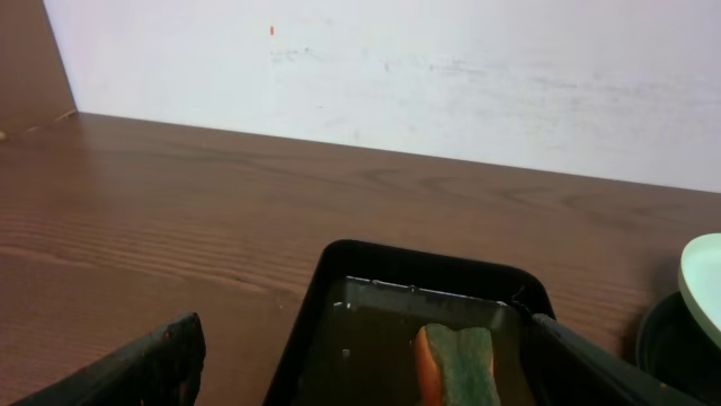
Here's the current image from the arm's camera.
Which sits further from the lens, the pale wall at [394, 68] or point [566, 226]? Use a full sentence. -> When point [566, 226] and the pale wall at [394, 68] are compared by camera distance, the farther is the pale wall at [394, 68].
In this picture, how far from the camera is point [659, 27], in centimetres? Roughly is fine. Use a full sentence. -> Point [659, 27] appears at a camera distance of 48 centimetres.
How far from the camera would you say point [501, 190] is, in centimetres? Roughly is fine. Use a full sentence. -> Measured from the camera, point [501, 190] is 53 centimetres away.
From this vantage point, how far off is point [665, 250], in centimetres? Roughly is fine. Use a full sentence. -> The range from the camera to point [665, 250] is 44 centimetres.
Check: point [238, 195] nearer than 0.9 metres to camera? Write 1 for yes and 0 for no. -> 1
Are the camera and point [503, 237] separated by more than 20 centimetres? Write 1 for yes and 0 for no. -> 1
